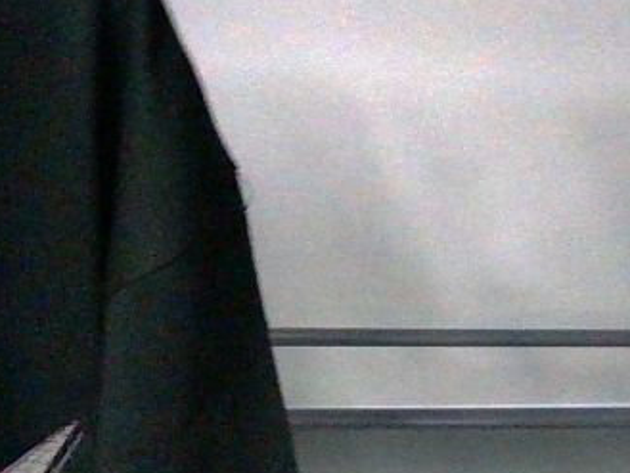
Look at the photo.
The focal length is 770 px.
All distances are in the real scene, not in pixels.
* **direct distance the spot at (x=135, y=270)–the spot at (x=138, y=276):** 2mm
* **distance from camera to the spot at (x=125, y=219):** 260mm
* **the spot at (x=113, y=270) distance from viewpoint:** 266mm
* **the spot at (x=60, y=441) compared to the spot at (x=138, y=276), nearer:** the spot at (x=60, y=441)
